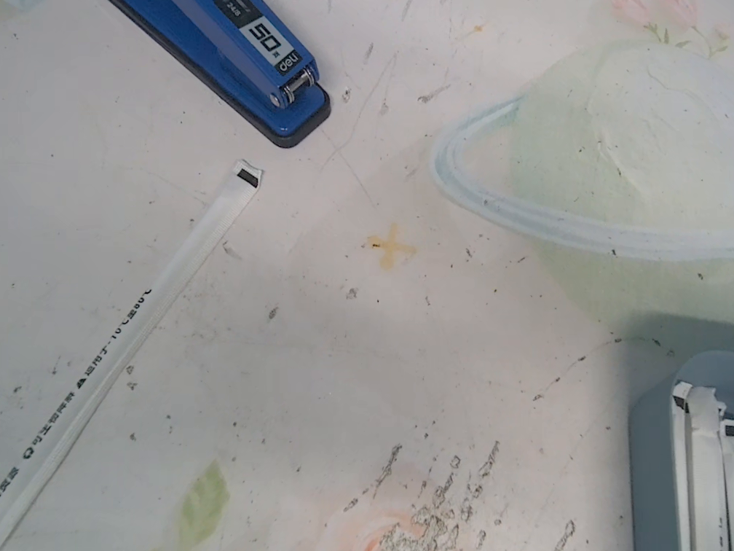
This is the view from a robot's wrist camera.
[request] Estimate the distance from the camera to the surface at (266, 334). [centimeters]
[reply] 22.5 cm
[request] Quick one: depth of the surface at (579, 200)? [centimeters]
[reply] 25.6 cm
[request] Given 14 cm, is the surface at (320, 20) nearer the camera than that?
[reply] no
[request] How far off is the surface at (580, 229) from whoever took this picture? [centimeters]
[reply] 25.0 cm
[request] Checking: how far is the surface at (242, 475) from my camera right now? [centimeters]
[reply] 20.4 cm
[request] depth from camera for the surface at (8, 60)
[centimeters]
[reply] 26.9 cm
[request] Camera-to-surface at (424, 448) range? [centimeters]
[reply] 20.9 cm
